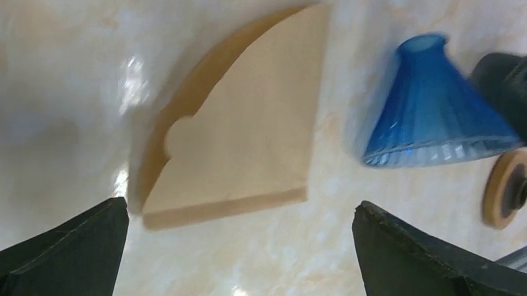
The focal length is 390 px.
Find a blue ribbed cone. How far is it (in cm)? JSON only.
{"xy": [435, 122], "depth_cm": 23.6}
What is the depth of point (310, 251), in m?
0.27
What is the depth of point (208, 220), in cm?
21.0
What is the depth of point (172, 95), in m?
0.18
